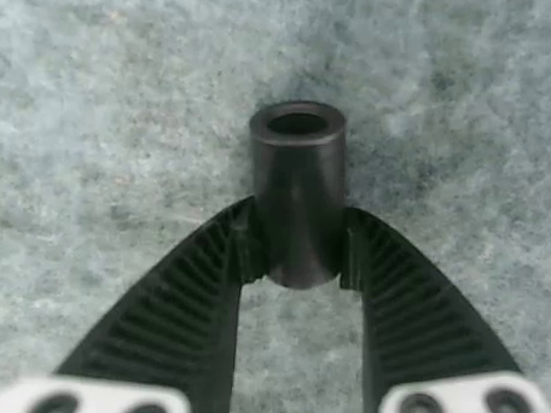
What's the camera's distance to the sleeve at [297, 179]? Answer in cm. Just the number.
10.3
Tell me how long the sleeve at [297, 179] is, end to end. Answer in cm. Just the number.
4.0
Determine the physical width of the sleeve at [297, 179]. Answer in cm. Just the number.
1.8
